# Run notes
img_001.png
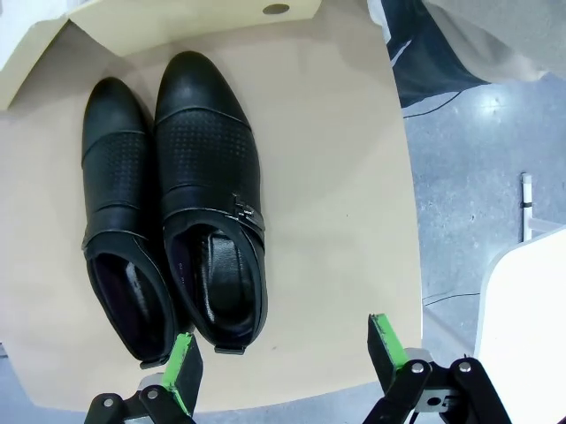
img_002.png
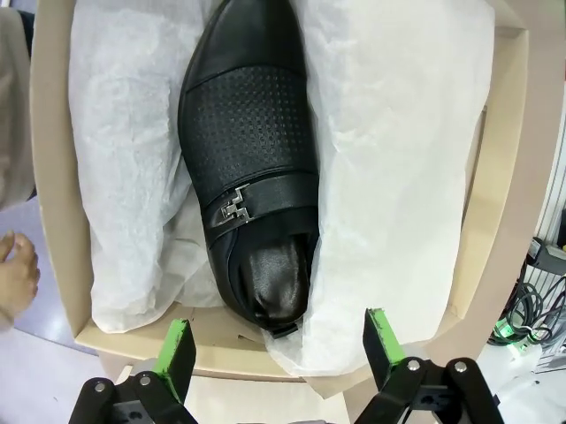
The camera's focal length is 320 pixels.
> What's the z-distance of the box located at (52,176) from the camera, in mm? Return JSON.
{"value_mm": 199}
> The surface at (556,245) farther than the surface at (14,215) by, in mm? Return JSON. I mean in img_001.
{"value_mm": 60}
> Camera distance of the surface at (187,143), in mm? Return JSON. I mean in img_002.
{"value_mm": 231}
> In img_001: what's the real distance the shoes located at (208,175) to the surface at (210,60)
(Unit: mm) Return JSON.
{"value_mm": 123}
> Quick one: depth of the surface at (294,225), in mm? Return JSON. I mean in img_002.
{"value_mm": 219}
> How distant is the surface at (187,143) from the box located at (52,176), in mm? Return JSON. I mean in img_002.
{"value_mm": 110}
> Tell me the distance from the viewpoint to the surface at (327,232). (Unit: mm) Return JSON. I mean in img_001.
{"value_mm": 327}
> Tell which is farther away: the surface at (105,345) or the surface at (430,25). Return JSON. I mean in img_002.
{"value": "surface at (105,345)"}
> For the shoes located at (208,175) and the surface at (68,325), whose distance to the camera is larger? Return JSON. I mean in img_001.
{"value": "surface at (68,325)"}
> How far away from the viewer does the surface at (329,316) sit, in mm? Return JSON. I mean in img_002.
{"value_mm": 227}
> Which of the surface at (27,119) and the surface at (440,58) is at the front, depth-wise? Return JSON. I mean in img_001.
{"value": "surface at (27,119)"}
